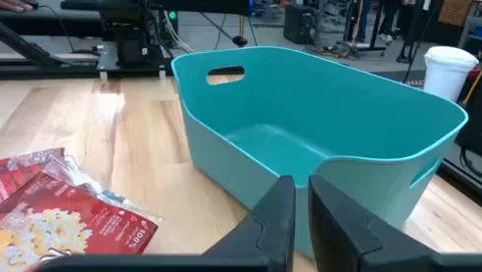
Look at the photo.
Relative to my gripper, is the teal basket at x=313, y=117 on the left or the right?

Right

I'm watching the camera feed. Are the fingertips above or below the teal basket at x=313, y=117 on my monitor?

Below

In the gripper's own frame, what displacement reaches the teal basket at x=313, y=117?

0.041 m right, 0.075 m down, 0.310 m forward

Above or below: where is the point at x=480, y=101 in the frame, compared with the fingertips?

Above

